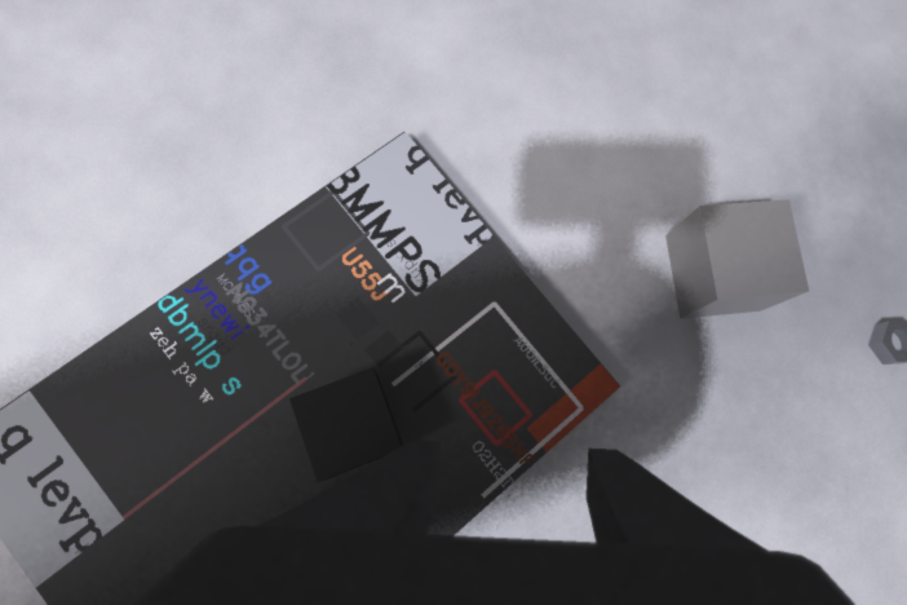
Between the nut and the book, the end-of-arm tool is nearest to the book.
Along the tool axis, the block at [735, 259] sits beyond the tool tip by 12 cm.
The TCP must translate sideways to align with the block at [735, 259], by 9 cm to the right.
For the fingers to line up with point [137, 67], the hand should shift 17 cm to the left.
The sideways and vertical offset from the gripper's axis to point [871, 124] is 18 cm to the right and 11 cm up.
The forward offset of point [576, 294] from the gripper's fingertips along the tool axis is 15 cm.
